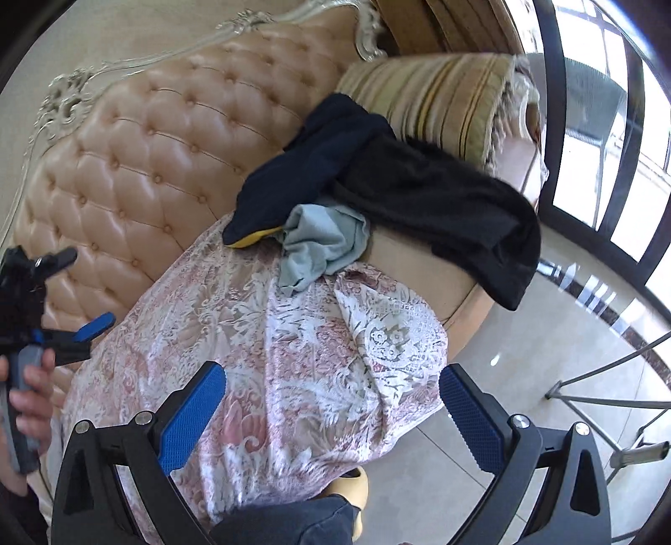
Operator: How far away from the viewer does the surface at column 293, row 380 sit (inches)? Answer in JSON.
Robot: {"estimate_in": 10.4}
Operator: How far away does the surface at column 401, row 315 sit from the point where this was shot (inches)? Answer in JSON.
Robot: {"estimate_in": 11.2}
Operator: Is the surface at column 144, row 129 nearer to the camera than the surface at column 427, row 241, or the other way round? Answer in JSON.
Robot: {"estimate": "surface at column 427, row 241"}
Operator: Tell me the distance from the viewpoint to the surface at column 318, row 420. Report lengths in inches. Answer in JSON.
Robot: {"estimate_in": 9.4}
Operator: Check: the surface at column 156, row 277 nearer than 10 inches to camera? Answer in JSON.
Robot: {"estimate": false}
